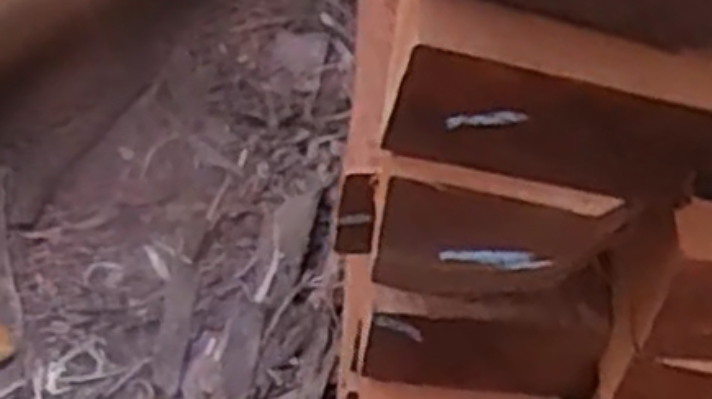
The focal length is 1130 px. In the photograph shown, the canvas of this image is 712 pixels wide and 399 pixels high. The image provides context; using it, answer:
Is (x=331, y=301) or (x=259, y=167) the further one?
(x=259, y=167)

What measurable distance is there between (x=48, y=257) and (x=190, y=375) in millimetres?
222

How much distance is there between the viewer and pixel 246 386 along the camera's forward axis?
3.595 ft

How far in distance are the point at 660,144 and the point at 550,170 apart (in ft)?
0.14

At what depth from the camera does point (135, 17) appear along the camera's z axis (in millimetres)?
1359

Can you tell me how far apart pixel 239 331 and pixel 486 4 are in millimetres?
740

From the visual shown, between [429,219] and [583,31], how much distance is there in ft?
0.33

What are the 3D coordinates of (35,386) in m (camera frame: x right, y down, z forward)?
(-0.317, 0.185, 1.100)

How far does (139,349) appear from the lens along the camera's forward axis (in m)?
1.12

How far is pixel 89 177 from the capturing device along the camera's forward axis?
1.27 m

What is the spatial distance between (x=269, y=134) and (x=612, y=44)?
908 millimetres

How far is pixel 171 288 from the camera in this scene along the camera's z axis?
1.18m

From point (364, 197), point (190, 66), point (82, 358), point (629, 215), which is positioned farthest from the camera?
point (190, 66)

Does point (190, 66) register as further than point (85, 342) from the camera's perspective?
Yes

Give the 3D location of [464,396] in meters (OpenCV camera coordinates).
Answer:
(0.060, 0.110, 0.626)

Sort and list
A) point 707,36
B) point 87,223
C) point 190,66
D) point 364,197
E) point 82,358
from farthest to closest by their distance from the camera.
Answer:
point 190,66 → point 87,223 → point 82,358 → point 364,197 → point 707,36

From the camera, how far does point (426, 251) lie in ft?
1.60

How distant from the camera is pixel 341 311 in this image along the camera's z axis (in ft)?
3.65

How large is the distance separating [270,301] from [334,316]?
7.6 centimetres

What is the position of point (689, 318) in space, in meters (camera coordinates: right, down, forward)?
(0.149, 0.053, 0.507)

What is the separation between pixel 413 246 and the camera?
0.49 metres

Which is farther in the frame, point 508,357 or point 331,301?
point 331,301

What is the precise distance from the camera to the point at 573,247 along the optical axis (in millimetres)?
477
